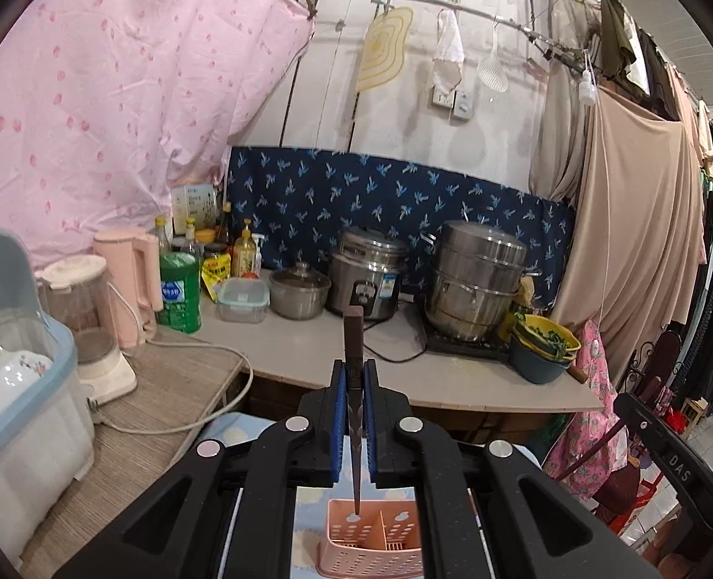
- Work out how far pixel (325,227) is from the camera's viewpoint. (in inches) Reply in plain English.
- The range from the camera to pixel (325,227) is 43.3 in.
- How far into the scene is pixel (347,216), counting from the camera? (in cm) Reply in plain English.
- From the lens, pixel (347,216) is about 106.9 cm away.
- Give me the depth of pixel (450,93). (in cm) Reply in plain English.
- The z-distance from the camera to pixel (450,93) is 94.0 cm.
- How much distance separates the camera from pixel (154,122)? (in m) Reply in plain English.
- In camera coordinates, pixel (154,122) has a depth of 0.534 m.
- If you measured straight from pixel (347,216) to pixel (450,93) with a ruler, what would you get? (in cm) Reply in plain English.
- Pixel (347,216) and pixel (450,93) are 67.9 cm apart.
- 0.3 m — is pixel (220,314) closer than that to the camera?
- Nope
